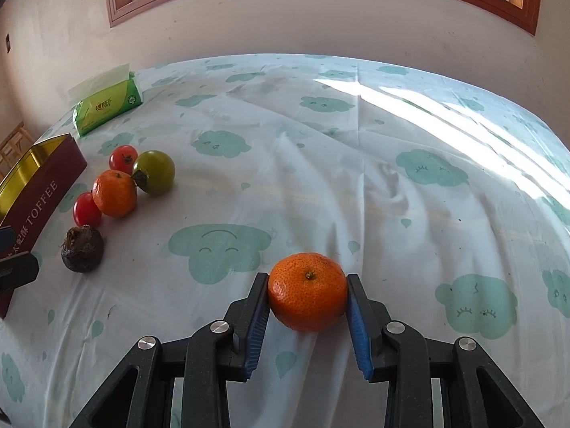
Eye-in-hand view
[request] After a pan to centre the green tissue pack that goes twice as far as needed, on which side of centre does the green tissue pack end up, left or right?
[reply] right
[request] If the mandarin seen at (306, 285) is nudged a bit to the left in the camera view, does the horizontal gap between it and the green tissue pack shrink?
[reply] yes
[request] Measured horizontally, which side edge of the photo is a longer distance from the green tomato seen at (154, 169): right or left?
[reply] right
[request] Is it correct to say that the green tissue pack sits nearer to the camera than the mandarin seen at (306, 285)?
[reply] no
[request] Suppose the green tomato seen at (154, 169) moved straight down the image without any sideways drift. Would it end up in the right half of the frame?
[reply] no
